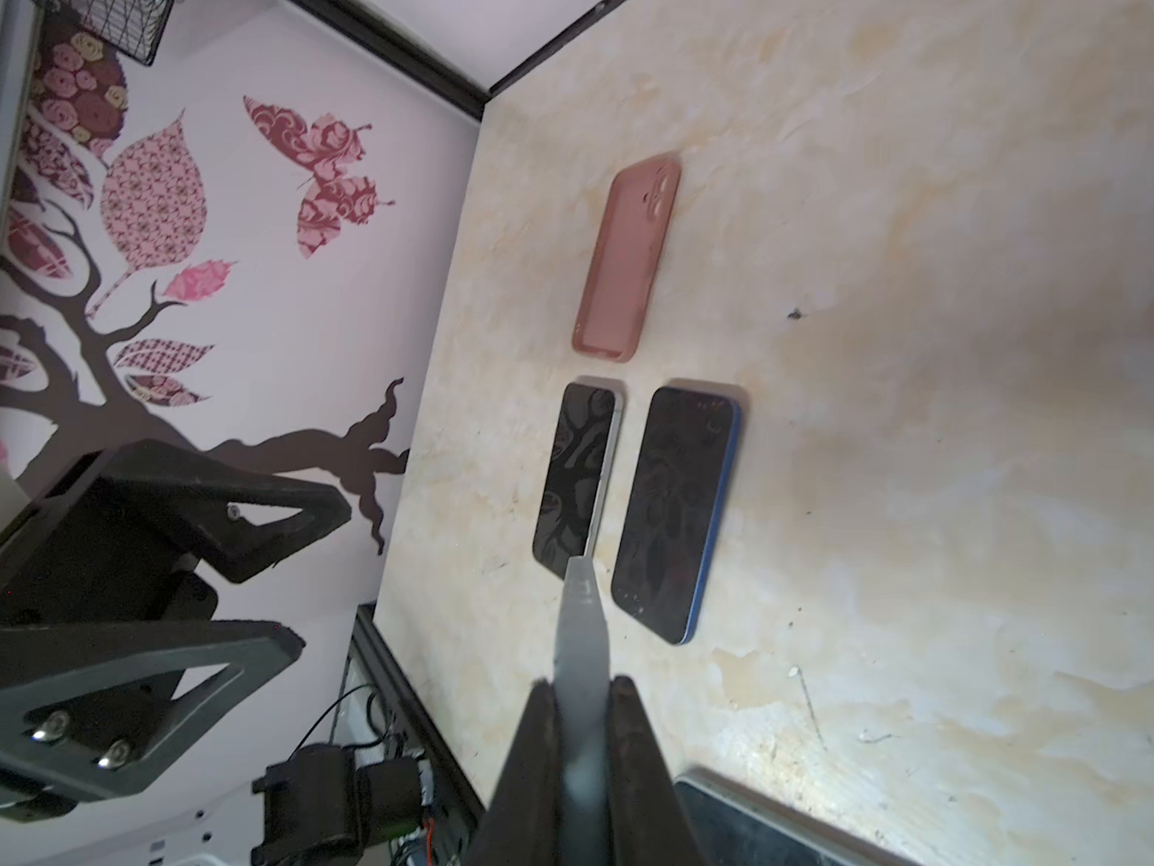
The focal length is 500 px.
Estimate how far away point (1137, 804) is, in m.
0.164
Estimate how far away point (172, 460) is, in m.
0.186
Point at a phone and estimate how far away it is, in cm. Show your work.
Position in the image: (694, 423)
Endpoints: (649, 627), (699, 392)
Span in pixels = √((699 − 649)² + (627 − 392)²) = 240 px
Actual span ≈ 14.5 cm
Distance from the camera = focal length × actual span / span in pixels = 500 × 14.5 / 240 = 30.2 cm
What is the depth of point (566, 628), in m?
0.100
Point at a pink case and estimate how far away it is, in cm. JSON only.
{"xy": [645, 186], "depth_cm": 40.1}
